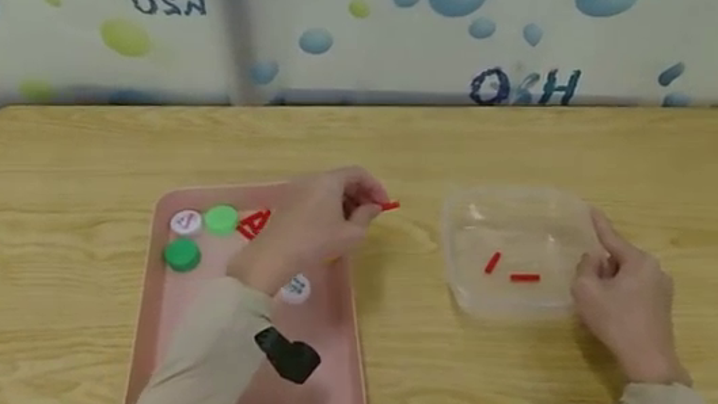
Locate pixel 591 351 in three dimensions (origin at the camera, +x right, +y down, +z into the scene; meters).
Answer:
(0.195, 0.140, 0.574)

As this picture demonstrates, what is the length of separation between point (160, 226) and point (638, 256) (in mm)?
420

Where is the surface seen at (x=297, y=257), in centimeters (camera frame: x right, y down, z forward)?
(-4.6, 4.5, 47.8)

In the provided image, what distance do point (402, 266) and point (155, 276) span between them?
23.0 centimetres

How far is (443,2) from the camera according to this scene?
0.664 metres

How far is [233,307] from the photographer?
444 mm

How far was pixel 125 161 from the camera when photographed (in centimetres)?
70.3

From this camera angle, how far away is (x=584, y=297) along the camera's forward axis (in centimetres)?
52.8

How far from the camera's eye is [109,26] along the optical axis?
670mm

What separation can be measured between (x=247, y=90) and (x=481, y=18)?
0.279 meters

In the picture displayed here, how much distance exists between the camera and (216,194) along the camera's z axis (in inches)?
25.22

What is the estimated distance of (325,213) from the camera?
1.618 feet

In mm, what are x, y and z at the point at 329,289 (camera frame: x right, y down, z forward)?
(-28, 90, 607)

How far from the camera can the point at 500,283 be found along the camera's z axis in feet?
2.002

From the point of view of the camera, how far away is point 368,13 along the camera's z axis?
678 mm
